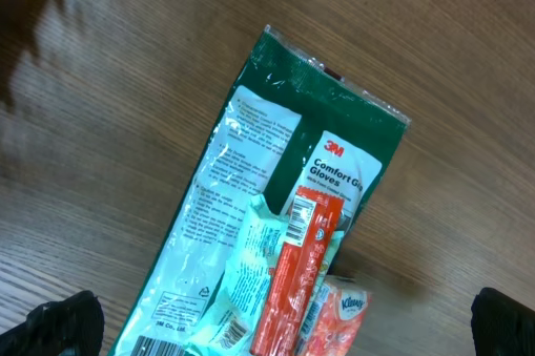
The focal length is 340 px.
[request] Relative to the gripper, is the red stick pack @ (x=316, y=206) on the left?
[reply] No.
[request] Compute the distance along the gripper's forward axis from the finger tips to the red stick pack. In m, please. Digits only.
[reply] 0.131
